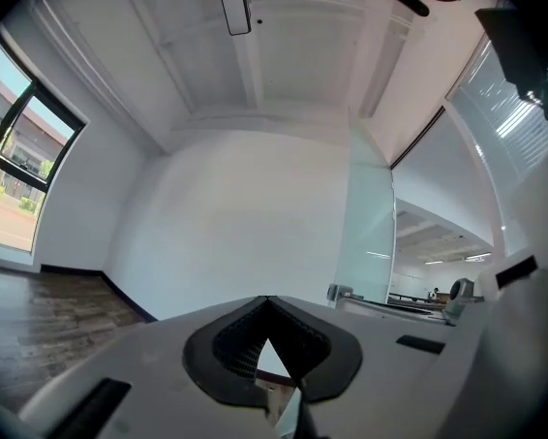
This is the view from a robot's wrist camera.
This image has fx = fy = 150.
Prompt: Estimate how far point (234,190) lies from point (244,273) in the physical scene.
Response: 811 mm

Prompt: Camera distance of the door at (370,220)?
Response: 829 mm

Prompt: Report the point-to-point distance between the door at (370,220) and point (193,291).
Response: 1531 mm

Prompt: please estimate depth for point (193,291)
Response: 1150 mm

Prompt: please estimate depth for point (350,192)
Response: 699 mm

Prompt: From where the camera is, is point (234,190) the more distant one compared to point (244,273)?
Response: yes

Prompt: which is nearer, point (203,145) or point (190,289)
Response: point (190,289)

